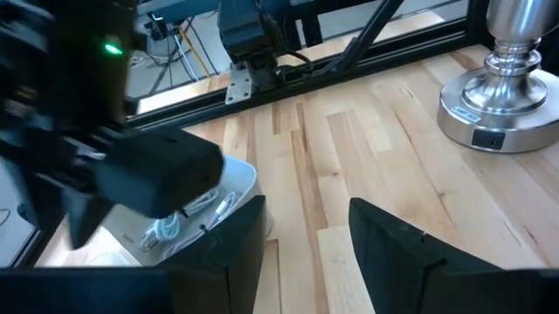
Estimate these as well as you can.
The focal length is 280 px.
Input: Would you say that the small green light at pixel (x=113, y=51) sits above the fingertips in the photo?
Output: Yes.
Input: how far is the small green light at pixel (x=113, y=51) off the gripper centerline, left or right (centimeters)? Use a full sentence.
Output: The left/right displacement of the small green light at pixel (x=113, y=51) relative to the tool tip is 9.8 centimeters to the left.
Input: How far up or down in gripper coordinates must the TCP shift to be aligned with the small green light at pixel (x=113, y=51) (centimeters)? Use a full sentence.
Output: The TCP, moving up or down in the gripper's own frame to center on the small green light at pixel (x=113, y=51), needs to go 5.9 centimeters up.
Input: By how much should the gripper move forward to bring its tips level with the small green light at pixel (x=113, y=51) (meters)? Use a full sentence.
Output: The approach depth from the fingertips to the small green light at pixel (x=113, y=51) is about 0.060 meters.
